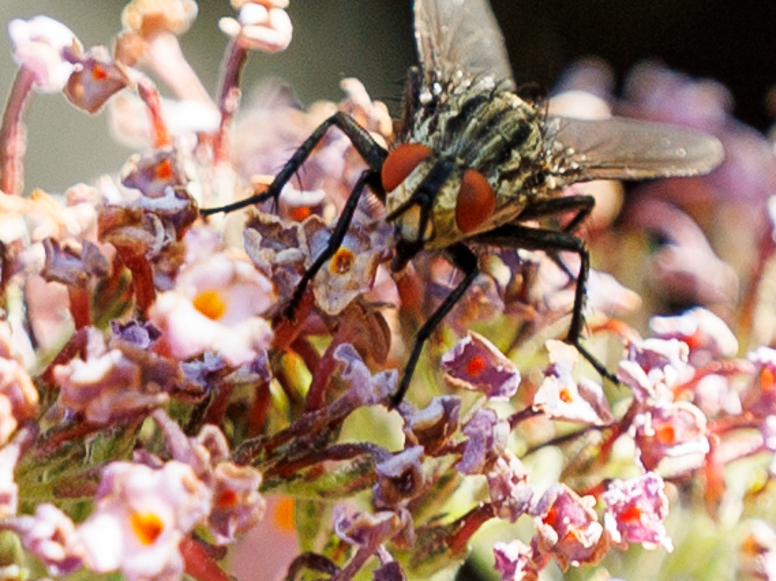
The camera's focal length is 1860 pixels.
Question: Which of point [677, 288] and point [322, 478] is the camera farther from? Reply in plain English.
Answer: Of point [677, 288] and point [322, 478], the more remote from the camera is point [677, 288].

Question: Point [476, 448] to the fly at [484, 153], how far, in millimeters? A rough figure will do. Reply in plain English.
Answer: As the crow flies, point [476, 448] to the fly at [484, 153] is 9 millimeters.

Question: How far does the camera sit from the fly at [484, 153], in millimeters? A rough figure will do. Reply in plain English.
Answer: The distance between the camera and the fly at [484, 153] comes out to 52 millimeters.

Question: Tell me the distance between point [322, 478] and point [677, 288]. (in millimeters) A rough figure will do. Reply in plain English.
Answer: Measured point to point, point [322, 478] and point [677, 288] are 25 millimeters apart.

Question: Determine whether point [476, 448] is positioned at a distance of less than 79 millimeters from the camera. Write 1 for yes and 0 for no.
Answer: 1

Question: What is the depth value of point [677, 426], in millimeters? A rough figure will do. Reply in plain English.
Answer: From where the picture was taken, point [677, 426] is about 51 millimeters away.

